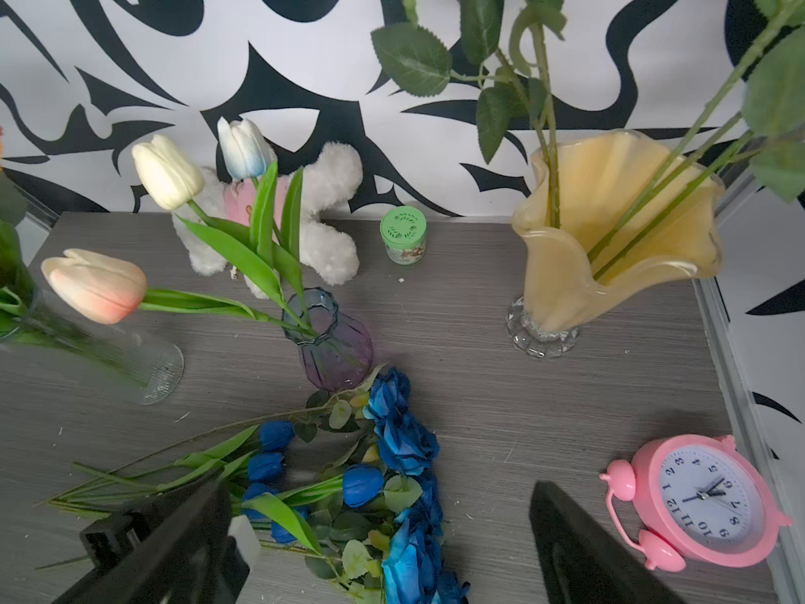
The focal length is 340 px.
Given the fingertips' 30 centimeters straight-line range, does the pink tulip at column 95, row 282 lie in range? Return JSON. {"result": true}
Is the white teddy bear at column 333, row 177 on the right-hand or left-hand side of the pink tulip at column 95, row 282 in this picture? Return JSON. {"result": "right"}
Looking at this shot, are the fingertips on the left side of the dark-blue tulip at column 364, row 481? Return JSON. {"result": false}
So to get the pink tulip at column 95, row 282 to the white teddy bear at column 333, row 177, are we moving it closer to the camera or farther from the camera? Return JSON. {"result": "farther"}
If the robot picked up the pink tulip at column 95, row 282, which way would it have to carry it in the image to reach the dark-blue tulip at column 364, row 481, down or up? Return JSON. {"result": "down"}
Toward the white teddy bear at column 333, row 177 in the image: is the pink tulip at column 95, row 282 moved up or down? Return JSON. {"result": "up"}
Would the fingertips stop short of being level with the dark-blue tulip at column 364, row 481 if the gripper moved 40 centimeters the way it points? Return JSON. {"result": false}
